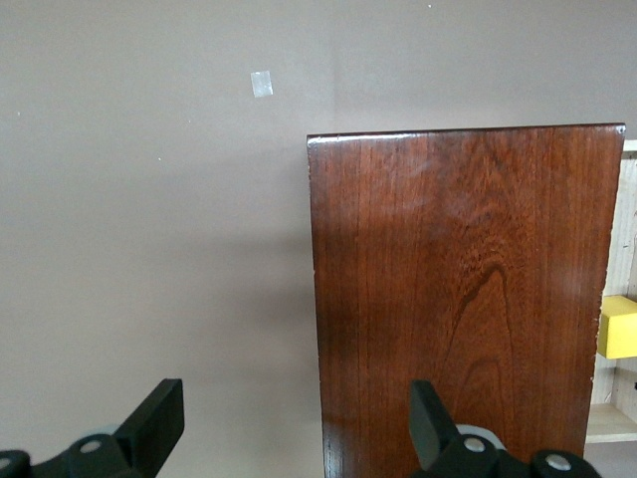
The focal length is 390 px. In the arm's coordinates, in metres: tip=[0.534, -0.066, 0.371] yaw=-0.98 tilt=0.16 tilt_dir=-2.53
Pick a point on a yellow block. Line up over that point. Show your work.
Yellow block: at (618, 326)
Spot straight below the gripper: (312, 221)
Offset right in the image ~ 0.315 m
Offset up in the image ~ -0.084 m
Image right, in the arm's axes = (cos(yaw), sin(yaw)) = (cos(-0.98), sin(-0.98)) = (0.557, -0.830)
Image up, in the arm's axes = (-sin(yaw), cos(yaw)) = (0.830, 0.557)
Move = offset right * image right + offset up * image up = 0.315 * (0.557, -0.830) + (-0.084) * (0.830, 0.557) = (0.106, -0.308) m
New position = tip + move = (0.534, -0.066) + (0.106, -0.308) = (0.640, -0.374) m
Length of the move = sqrt(0.106**2 + (-0.308)**2) = 0.326 m
Already lined up (within 0.02 m)? 0.326 >= 0.02, so no
